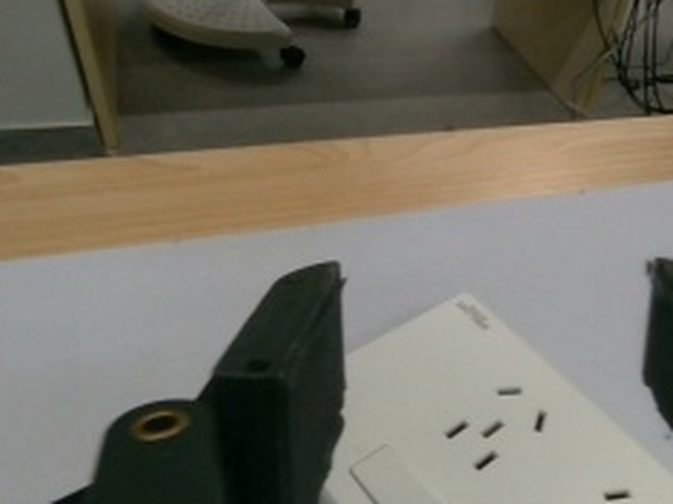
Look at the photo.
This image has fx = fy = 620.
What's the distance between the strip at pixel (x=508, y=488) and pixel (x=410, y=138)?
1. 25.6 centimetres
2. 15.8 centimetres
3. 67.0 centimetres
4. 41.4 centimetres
1
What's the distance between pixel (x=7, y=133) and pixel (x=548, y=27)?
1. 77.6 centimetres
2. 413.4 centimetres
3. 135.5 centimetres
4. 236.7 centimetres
3
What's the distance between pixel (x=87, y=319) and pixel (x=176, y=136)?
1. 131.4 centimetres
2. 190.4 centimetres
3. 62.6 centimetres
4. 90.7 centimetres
1
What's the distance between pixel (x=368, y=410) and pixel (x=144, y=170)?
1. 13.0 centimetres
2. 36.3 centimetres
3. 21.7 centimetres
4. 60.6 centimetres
3
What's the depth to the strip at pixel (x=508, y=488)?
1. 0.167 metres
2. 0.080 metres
1
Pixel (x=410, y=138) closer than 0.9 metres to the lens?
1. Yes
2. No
1
